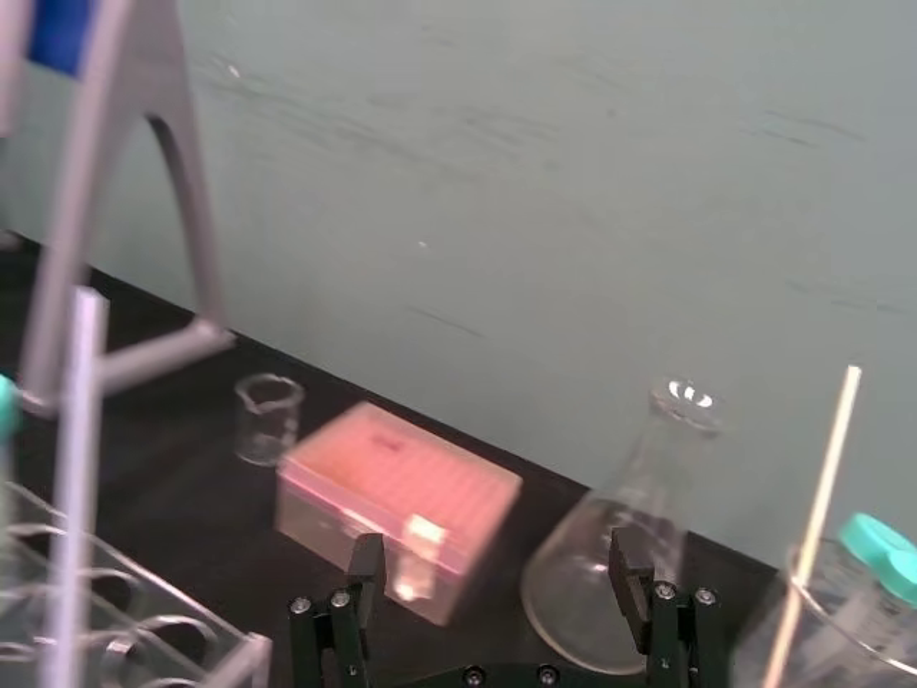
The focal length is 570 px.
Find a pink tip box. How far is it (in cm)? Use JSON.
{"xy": [370, 473], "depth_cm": 31.9}
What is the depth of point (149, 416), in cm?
39.0
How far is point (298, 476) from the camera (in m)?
0.30
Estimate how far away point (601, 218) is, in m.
0.62
